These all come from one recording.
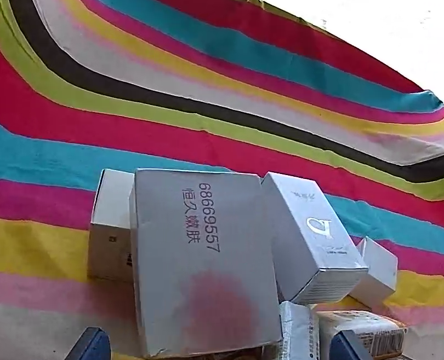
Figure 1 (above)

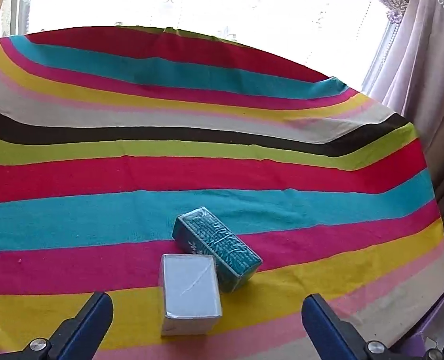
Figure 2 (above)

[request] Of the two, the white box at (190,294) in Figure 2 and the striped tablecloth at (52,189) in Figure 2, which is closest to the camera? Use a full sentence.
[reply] Comparing how far the white box at (190,294) in Figure 2 and the striped tablecloth at (52,189) in Figure 2 are from the camera, the nearer is the white box.
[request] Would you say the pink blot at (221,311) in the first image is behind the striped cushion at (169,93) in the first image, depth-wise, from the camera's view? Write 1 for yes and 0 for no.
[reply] 0
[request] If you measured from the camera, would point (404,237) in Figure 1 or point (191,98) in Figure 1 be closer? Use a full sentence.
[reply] Out of point (404,237) in Figure 1 and point (191,98) in Figure 1, closest to the camera is point (404,237) in Figure 1.
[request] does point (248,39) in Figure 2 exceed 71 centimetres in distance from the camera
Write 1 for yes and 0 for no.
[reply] 0
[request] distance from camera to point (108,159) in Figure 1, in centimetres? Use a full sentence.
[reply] From where the picture was taken, point (108,159) in Figure 1 is about 29.3 centimetres away.
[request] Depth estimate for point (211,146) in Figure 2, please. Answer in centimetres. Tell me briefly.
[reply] The depth of point (211,146) in Figure 2 is 34.5 centimetres.
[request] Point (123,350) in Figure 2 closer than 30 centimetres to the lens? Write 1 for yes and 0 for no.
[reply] 1
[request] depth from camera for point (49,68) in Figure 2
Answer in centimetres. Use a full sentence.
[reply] The camera is separated from point (49,68) in Figure 2 by 34.8 centimetres.
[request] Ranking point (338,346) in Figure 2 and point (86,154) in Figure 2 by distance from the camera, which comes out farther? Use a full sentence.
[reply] Of point (338,346) in Figure 2 and point (86,154) in Figure 2, the one with the larger depth is point (86,154) in Figure 2.
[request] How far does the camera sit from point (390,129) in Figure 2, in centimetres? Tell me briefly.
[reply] The depth of point (390,129) in Figure 2 is 44.4 centimetres.
